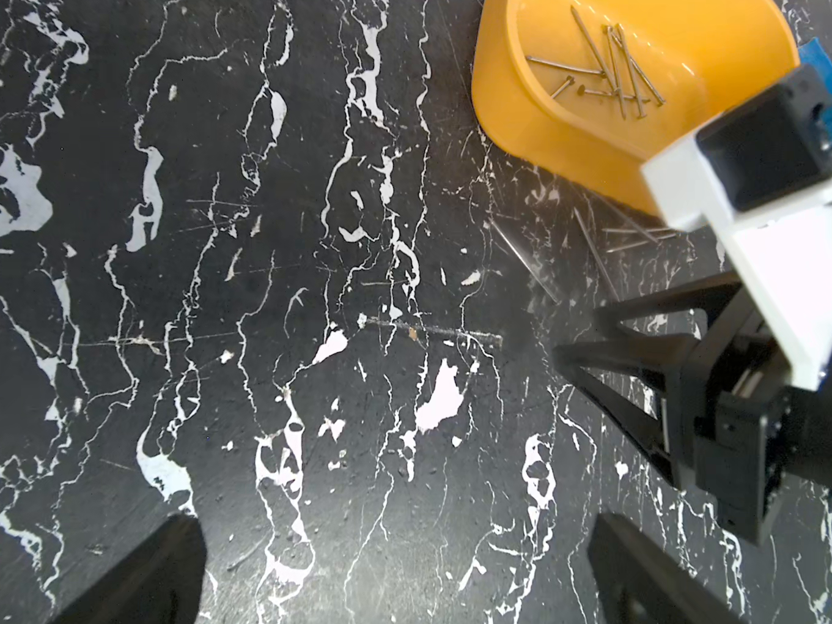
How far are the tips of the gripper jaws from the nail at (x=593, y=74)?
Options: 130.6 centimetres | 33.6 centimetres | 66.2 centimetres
33.6 centimetres
